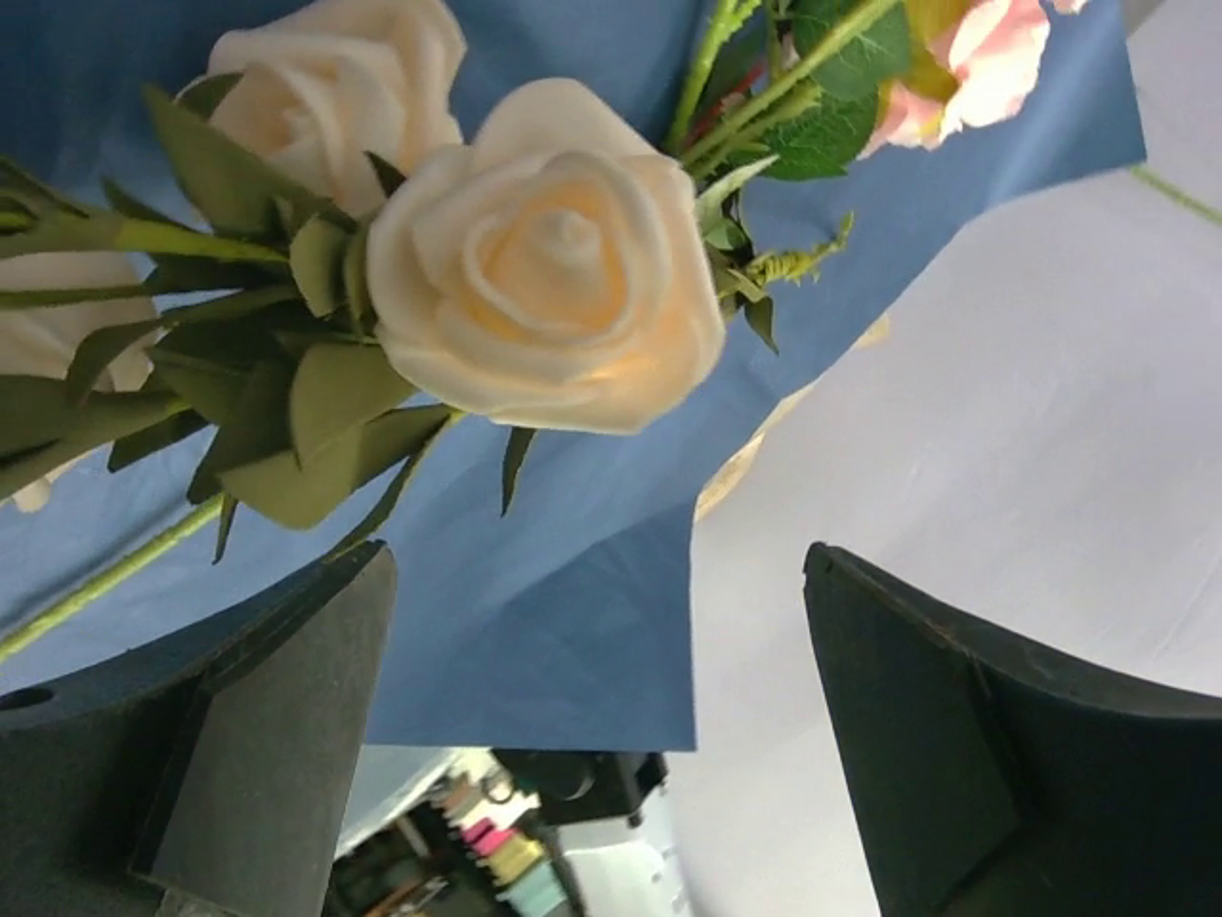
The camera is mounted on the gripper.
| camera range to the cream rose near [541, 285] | 4 in |
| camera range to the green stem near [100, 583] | 8 in |
